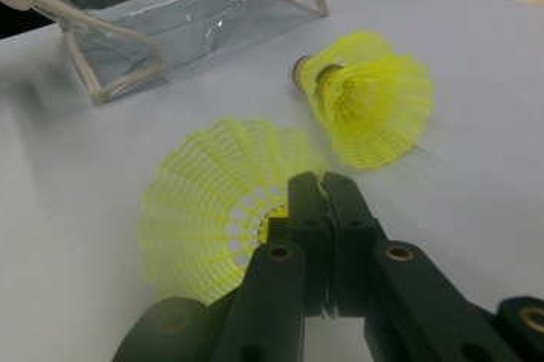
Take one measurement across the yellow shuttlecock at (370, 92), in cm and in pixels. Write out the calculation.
Actual size ≈ 7.8 cm
Endpoints: (339, 39), (404, 151)
Apparent size = √((404 − 339)² + (151 − 39)²) = 129 px
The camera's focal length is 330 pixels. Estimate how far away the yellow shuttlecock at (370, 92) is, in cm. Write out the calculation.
Depth = focal length × actual size / apparent size = 330 × 7.8 / 129 = 20.0 cm
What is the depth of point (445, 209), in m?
0.170
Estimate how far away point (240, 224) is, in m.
0.175
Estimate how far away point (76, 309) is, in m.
0.159
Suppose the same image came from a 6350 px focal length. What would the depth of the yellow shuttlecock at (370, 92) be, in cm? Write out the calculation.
Depth = focal length × actual size / apparent size = 6350 × 7.8 / 129 = 384.0 cm
